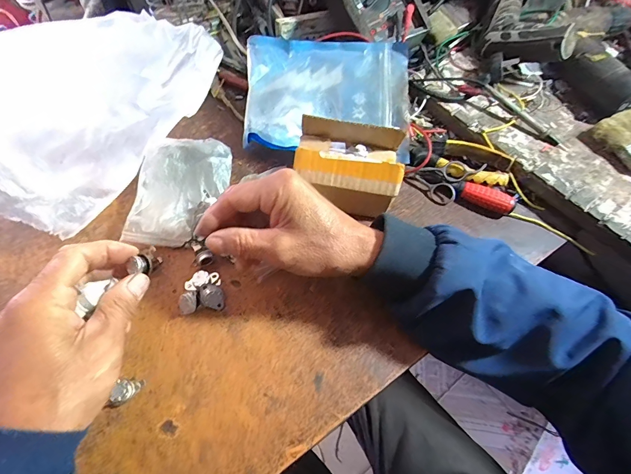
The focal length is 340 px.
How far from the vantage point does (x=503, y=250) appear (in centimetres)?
29.9

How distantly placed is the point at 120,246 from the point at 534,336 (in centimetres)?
33.6

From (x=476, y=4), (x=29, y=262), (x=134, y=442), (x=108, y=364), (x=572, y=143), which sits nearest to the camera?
(x=108, y=364)

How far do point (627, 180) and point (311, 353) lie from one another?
0.420 metres

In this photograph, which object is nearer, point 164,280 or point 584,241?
point 164,280

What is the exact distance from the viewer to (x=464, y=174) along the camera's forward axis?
40.3 cm

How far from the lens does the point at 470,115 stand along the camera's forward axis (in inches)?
17.87

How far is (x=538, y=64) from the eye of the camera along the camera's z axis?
19.93 inches

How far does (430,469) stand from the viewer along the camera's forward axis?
51.6 centimetres

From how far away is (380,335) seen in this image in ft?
1.054

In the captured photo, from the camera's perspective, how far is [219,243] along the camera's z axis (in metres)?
0.272

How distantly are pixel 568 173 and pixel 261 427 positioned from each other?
433 mm

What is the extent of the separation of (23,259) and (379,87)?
1.407 ft

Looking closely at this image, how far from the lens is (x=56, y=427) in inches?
7.65

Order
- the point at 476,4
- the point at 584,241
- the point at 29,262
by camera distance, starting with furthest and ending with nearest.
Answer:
the point at 476,4 > the point at 584,241 > the point at 29,262

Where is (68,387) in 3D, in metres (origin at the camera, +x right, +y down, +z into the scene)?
(-0.146, 0.089, 0.203)

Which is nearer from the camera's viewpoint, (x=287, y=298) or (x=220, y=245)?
(x=220, y=245)

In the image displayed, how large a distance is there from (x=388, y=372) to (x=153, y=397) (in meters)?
0.199

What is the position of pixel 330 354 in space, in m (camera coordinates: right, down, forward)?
(0.013, 0.106, 0.309)

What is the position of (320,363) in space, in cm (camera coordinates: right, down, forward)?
(0.4, 11.2, 30.5)

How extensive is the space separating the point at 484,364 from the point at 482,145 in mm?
263

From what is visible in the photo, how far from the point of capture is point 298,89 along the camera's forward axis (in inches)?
17.12
